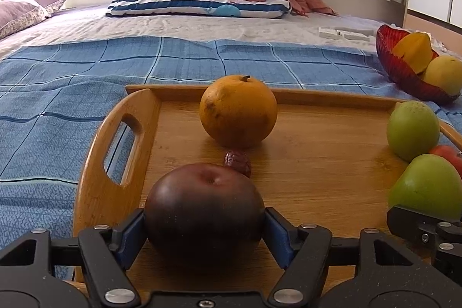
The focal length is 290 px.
Confirm or deny: the dark purple-brown fruit is wider than 3 cm. (yes/no) Answer: Yes.
checking depth order, the wooden tray or the dark purple-brown fruit nearer the camera? Answer: The dark purple-brown fruit.
